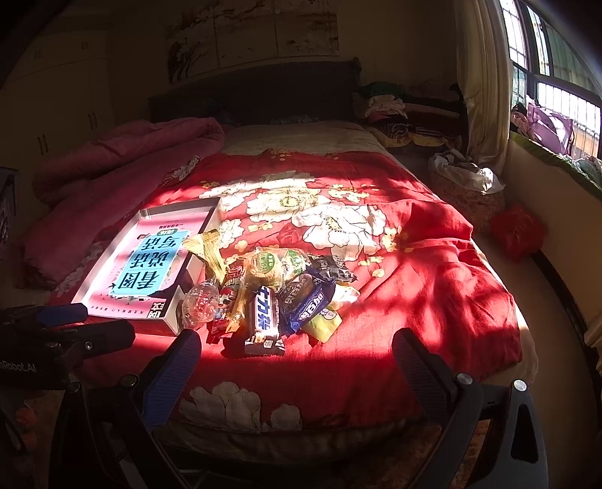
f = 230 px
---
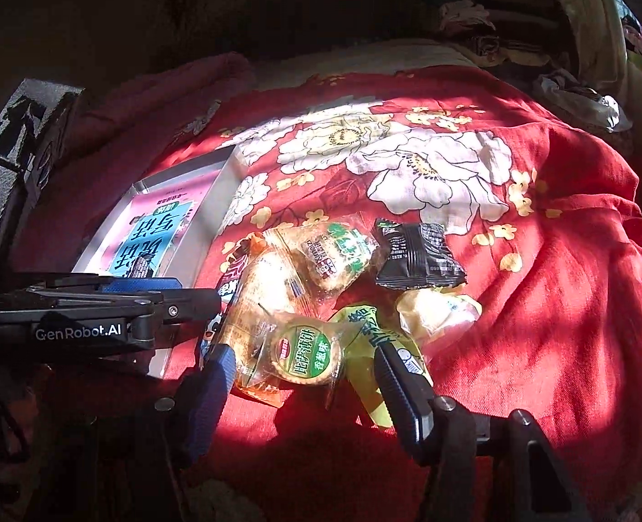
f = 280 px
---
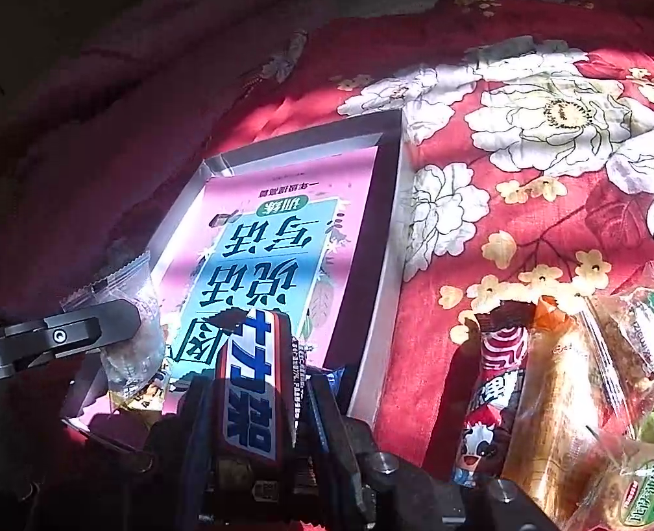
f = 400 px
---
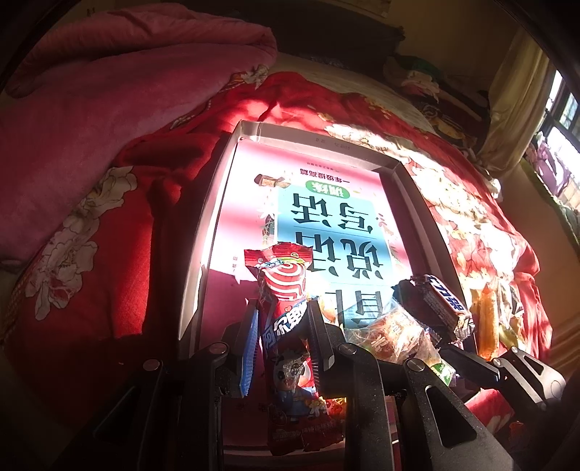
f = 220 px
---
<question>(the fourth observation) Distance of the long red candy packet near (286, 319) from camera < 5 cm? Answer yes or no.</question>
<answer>no</answer>
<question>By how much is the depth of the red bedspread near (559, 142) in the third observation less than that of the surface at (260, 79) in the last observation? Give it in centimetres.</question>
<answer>16.5 cm</answer>
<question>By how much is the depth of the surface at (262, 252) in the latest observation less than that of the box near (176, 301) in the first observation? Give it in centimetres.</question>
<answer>12.5 cm</answer>
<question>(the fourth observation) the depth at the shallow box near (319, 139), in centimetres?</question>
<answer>approximately 25.3 cm</answer>
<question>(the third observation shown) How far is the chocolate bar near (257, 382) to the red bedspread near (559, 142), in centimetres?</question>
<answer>approximately 26.5 cm</answer>
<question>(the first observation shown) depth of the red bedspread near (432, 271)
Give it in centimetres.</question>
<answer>approximately 26.9 cm</answer>
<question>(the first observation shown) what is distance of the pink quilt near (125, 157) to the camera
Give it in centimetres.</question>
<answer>approximately 64.9 cm</answer>
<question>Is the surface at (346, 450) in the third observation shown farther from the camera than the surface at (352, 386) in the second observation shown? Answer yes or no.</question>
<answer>no</answer>
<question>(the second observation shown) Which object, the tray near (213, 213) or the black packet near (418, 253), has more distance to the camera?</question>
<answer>the tray</answer>
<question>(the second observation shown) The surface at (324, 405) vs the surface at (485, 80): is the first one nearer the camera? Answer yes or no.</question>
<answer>yes</answer>
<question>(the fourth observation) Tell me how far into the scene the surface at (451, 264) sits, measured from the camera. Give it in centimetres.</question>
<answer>approximately 17.9 cm</answer>
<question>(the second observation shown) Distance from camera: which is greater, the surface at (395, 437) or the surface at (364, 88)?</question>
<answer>the surface at (364, 88)</answer>
